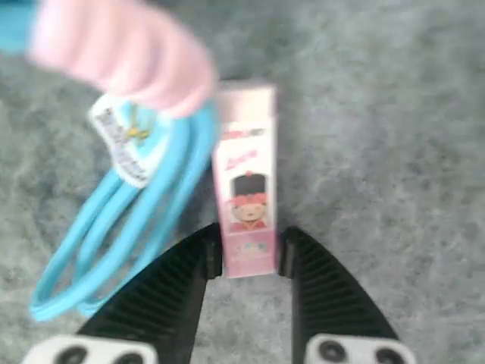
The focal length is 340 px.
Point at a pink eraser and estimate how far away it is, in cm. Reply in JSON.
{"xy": [245, 153], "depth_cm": 9.9}
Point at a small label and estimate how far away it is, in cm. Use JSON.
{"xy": [133, 132], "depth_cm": 10.2}
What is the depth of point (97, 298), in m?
0.130
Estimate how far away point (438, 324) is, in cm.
13.9
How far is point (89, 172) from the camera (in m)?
0.112
